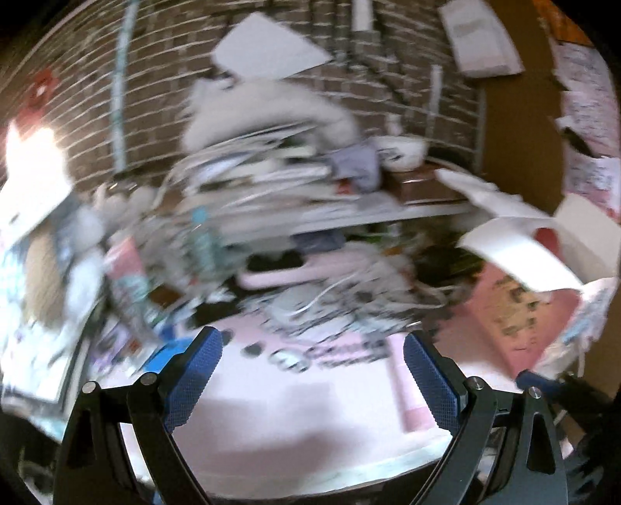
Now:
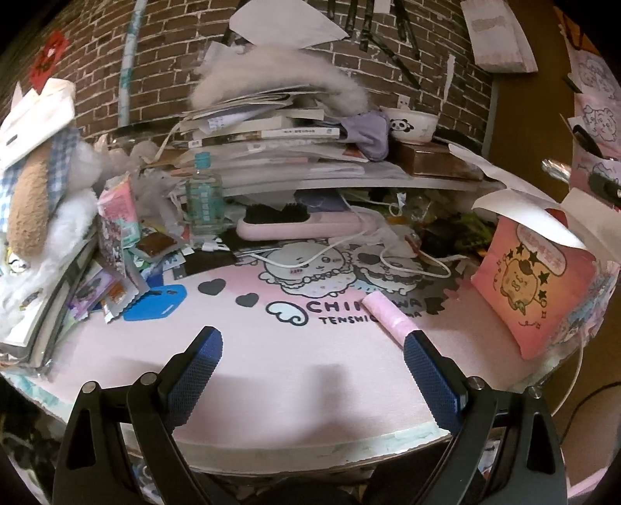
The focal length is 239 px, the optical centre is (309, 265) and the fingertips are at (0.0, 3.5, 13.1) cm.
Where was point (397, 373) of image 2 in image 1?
[391, 407]
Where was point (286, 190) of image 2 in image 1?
[282, 235]
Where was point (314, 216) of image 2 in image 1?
[311, 259]
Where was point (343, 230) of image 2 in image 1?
[339, 270]
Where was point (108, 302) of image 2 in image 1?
[127, 358]
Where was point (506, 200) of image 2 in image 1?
[492, 233]
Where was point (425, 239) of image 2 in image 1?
[420, 268]
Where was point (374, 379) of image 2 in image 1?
[369, 414]
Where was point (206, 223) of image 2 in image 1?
[210, 273]
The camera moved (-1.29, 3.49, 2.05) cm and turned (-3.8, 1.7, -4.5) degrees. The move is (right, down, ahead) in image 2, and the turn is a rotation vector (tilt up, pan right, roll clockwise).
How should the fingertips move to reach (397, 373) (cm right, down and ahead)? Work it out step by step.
Same point in image 1: (391, 407)
Lens distortion: too large to triangulate
Estimated depth: about 16.6 cm
Right of the camera: about 6.9 cm
Down from the camera: about 8.6 cm
Offset = (right, down, depth) - fingertips = (6.9, 8.6, 16.6) - (0.0, 3.5, 13.1) = (6.9, 5.1, 3.5) cm
Between the fingers? no
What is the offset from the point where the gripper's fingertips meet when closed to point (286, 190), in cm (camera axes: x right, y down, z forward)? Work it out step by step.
Same point in image 1: (282, 235)
Lens distortion: too large to triangulate
Estimated depth: about 31.4 cm
Right of the camera: about -3.2 cm
Down from the camera: about -10.2 cm
Offset = (right, down, depth) - fingertips = (-3.2, -10.2, 31.4) - (0.0, 3.5, 13.1) = (-3.2, -13.7, 18.3) cm
Between the fingers? no
